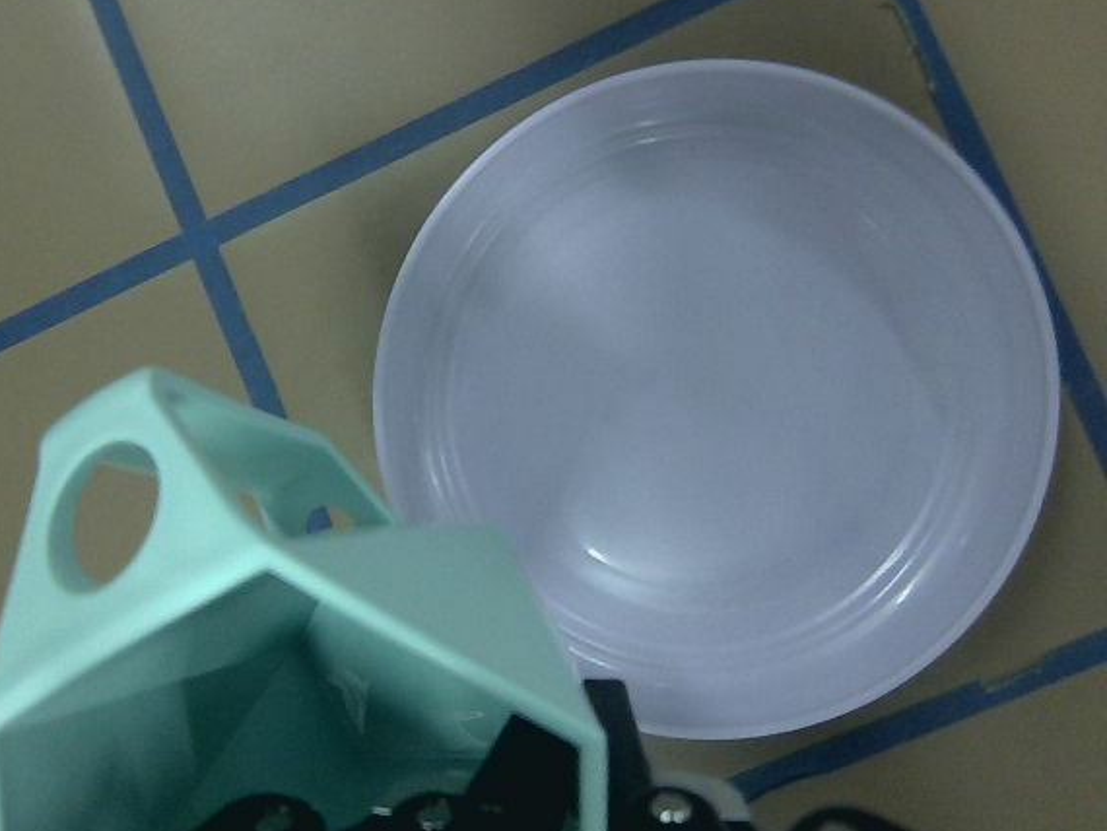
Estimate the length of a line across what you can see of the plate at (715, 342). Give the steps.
True size ≈ 19.6 cm
Opposite edges: (479, 159), (985, 604)
Apparent size = sqrt((985 - 479)^2 + (604 - 159)^2) = 674 px
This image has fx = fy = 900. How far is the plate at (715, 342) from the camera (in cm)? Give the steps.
Depth = focal length * true size / apparent size = 900 * 19.6 / 674 = 26.2 cm
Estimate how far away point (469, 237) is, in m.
0.281
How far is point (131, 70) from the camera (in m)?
0.313
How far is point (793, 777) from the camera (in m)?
0.289
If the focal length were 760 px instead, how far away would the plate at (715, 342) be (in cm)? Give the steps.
Depth = focal length * true size / apparent size = 760 * 19.6 / 674 = 22.1 cm
